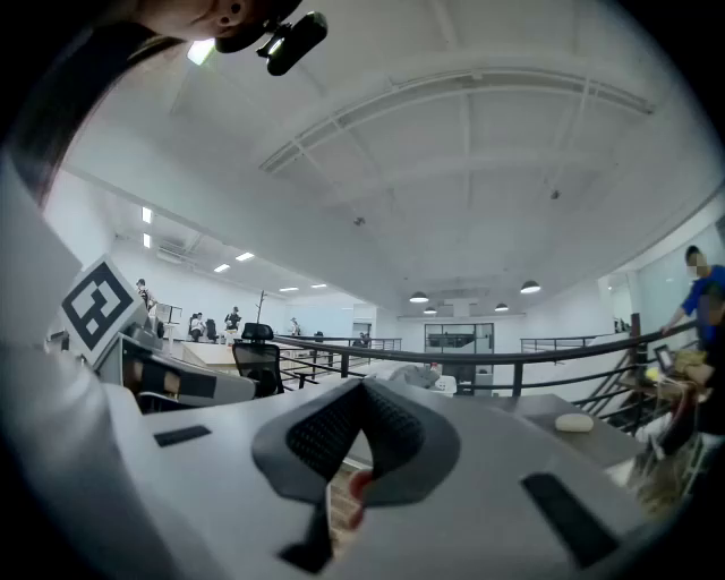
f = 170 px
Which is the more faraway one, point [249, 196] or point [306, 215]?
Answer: The more distant is point [306, 215].
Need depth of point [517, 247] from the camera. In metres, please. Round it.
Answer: It's 3.7 m away.
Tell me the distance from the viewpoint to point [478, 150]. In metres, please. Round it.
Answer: 1.8 m or so.
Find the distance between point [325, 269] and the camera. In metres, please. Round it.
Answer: About 3.5 m from the camera.
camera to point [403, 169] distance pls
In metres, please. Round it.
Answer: About 2.4 m.
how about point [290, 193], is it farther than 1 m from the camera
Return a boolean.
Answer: True
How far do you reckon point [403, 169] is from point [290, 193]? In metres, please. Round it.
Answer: It comes to 2.0 m.
